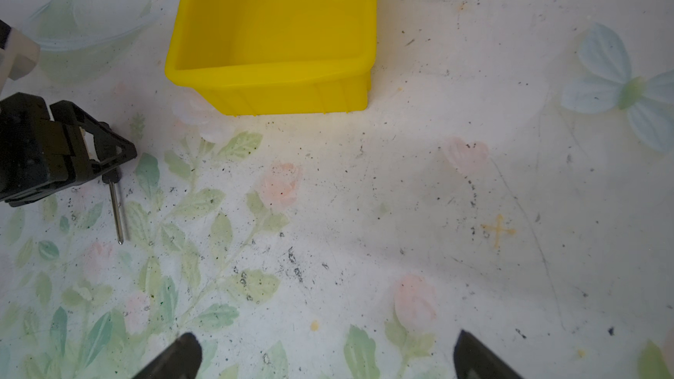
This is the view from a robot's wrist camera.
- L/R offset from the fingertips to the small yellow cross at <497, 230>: right 0.143m
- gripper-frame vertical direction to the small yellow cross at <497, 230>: down
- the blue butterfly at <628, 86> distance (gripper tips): 0.308m
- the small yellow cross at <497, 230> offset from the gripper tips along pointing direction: 0.115m
